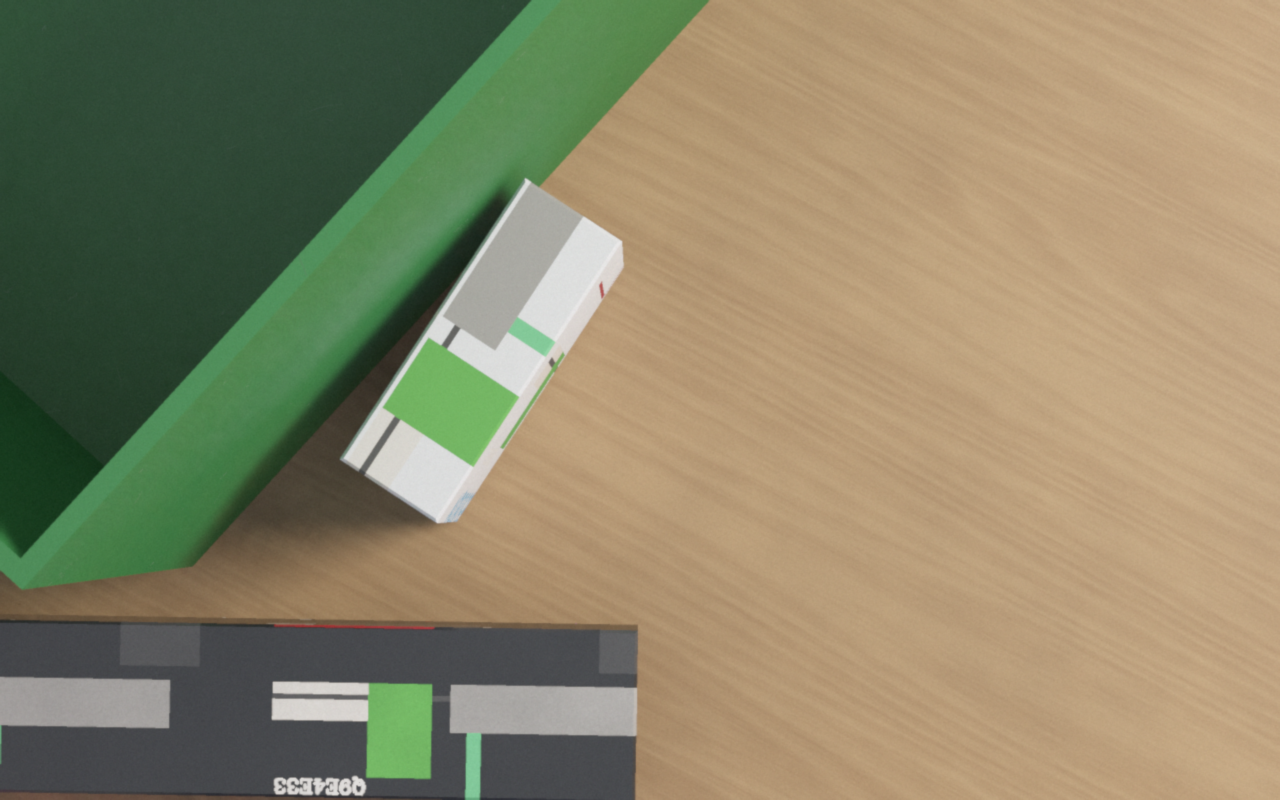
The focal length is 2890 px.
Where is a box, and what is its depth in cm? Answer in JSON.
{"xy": [486, 354], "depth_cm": 71.7}
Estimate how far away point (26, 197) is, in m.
0.80
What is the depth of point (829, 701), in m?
0.79
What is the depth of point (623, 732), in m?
0.76
